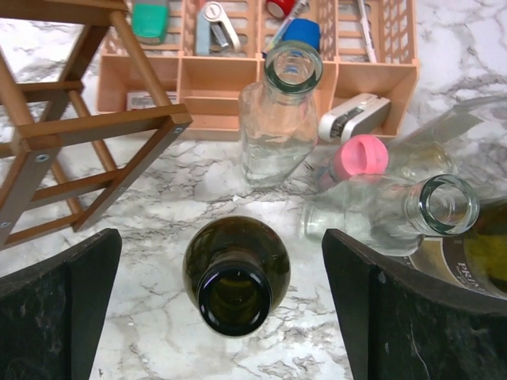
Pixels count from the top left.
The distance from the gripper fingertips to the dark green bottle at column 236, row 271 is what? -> 25mm
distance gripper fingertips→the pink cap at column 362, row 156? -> 192mm
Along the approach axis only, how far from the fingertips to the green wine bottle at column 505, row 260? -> 28mm
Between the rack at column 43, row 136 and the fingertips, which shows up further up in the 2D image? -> the rack at column 43, row 136
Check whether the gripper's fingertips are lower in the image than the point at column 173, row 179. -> yes
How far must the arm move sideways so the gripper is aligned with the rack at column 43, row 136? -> 103mm to the left
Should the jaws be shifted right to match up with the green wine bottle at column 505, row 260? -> yes
